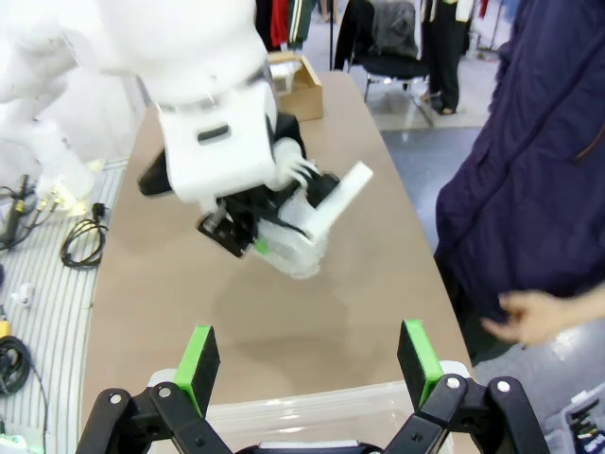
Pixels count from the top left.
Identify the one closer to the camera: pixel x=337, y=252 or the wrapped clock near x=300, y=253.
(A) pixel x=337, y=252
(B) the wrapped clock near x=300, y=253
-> (B) the wrapped clock near x=300, y=253
